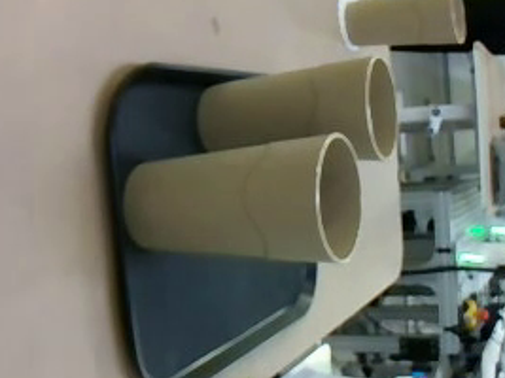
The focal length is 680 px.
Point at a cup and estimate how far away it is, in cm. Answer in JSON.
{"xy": [347, 99], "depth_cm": 51.7}
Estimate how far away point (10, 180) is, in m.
0.384
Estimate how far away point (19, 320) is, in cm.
39.0
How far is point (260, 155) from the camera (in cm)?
44.4
